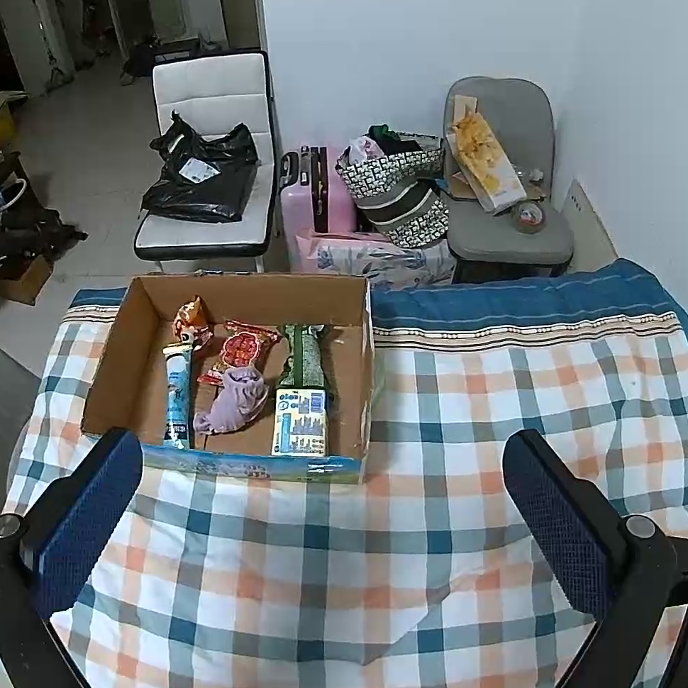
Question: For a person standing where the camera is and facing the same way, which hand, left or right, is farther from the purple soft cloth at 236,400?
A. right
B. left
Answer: A

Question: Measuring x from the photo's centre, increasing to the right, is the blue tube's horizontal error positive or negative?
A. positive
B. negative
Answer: B

